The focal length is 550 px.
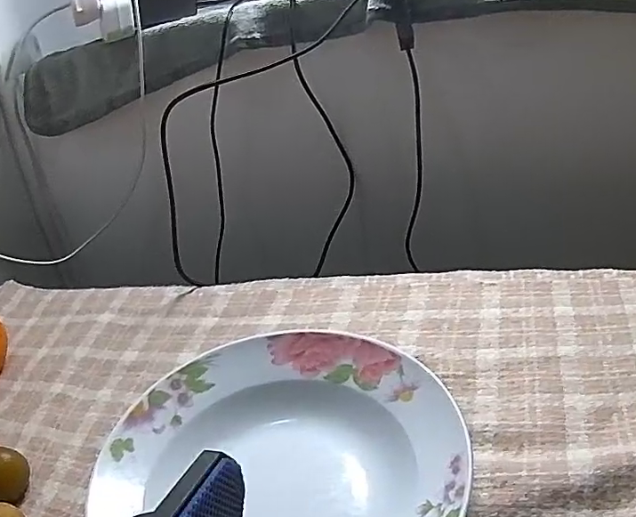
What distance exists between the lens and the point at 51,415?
0.331 metres

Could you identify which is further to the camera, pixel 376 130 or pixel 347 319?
pixel 376 130

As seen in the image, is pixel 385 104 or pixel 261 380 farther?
pixel 385 104

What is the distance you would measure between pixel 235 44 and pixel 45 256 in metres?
0.400

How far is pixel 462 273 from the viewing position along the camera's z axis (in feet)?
1.216

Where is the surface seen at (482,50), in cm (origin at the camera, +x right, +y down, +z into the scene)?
(12.5, -17.2, 41.1)

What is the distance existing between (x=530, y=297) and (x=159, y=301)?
277 millimetres

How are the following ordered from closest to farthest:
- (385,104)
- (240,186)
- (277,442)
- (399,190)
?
1. (277,442)
2. (385,104)
3. (399,190)
4. (240,186)

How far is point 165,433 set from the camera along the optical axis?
0.871 feet

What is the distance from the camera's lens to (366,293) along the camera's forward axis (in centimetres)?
37.4

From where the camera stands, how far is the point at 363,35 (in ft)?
1.420

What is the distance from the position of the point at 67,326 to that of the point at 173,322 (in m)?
0.107

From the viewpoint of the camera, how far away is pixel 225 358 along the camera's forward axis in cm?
29.3

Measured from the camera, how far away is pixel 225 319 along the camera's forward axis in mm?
382

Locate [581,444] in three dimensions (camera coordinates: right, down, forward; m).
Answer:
(0.121, 0.088, 0.225)

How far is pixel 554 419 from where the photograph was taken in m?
0.242

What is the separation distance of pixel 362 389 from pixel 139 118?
1.299 ft

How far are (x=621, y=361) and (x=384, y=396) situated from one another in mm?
135

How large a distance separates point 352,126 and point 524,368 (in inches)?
10.97

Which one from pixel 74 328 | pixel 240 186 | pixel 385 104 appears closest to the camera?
pixel 74 328

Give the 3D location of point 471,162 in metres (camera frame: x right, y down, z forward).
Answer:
(0.131, -0.085, 0.461)

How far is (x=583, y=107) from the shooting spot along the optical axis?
0.406 metres

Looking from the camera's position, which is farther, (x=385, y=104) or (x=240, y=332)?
(x=385, y=104)
